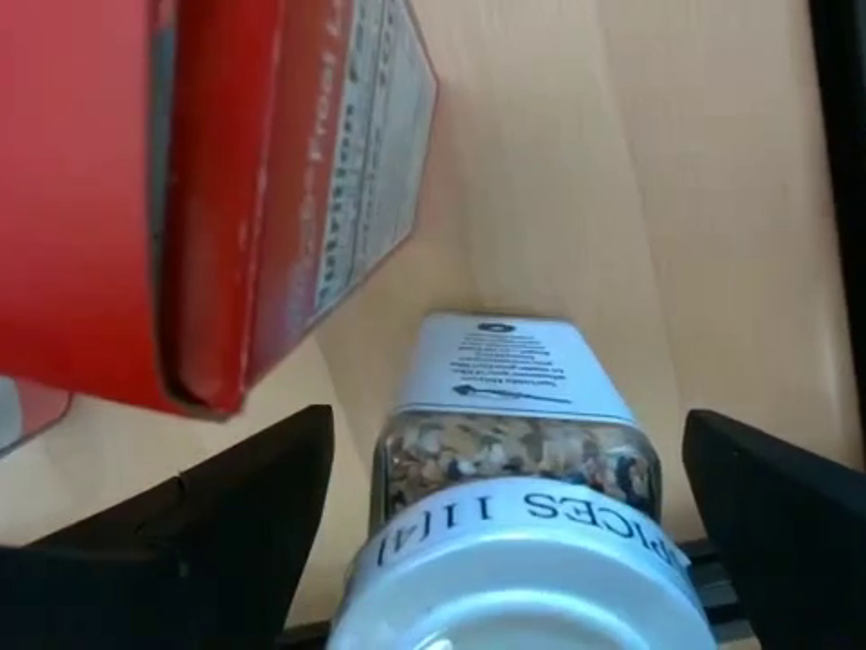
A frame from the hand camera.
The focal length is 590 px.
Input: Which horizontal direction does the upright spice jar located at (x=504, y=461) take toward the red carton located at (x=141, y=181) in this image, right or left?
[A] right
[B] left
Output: [B]
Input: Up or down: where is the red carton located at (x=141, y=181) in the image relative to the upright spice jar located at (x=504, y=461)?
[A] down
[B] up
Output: [B]
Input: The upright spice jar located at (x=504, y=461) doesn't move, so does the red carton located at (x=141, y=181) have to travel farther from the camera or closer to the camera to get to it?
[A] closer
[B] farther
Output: [B]
